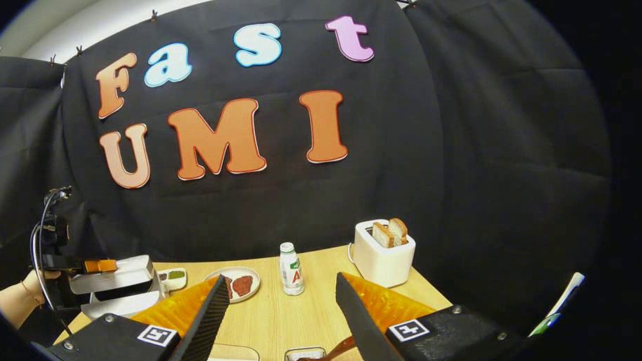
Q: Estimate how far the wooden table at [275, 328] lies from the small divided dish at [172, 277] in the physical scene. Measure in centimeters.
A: 47.2cm
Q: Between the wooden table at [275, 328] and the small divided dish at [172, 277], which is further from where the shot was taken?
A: the small divided dish
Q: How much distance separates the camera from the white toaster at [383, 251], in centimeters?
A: 51.7cm
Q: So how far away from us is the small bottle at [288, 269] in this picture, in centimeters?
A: 54.5cm
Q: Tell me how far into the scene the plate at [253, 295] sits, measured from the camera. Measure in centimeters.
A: 56.8cm
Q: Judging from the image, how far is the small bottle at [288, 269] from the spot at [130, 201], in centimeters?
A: 80.1cm
